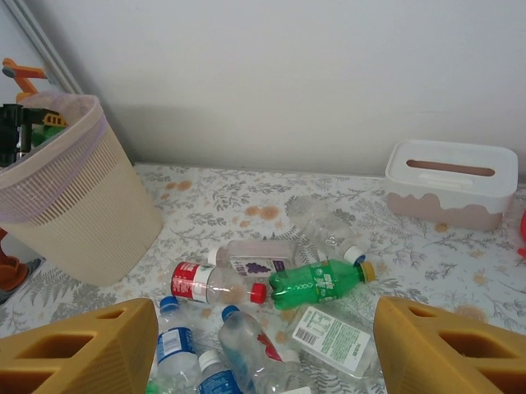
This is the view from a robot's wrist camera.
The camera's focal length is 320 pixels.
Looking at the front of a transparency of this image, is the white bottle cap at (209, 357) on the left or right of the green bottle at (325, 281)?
left
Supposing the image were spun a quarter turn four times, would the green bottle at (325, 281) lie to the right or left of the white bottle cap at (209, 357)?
right
